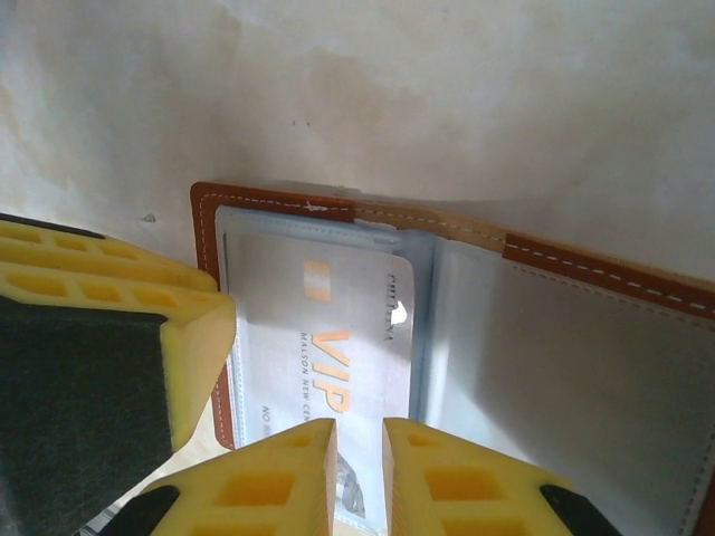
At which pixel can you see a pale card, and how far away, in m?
(324, 335), 0.123 m

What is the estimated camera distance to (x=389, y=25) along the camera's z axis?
4.05 inches

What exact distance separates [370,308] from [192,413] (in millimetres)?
50

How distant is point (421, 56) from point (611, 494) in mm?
116

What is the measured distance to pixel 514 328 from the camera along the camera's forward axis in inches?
4.37

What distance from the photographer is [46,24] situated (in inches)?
6.04

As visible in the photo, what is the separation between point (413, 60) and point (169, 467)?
203 millimetres

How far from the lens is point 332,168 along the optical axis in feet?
0.396

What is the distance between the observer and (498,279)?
10.9 centimetres

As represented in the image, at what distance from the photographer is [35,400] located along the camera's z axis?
3.03 inches

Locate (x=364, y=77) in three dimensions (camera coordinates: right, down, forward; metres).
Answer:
(0.002, -0.049, 0.109)

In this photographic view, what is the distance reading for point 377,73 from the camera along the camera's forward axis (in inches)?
4.23

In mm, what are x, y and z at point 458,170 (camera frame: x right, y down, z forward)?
(24, -25, 106)

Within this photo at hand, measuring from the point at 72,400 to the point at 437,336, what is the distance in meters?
0.084

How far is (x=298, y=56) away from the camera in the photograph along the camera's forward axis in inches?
4.54

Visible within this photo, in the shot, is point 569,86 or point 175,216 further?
point 175,216

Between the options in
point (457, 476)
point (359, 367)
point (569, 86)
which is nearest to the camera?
point (457, 476)

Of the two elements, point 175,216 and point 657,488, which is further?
point 175,216
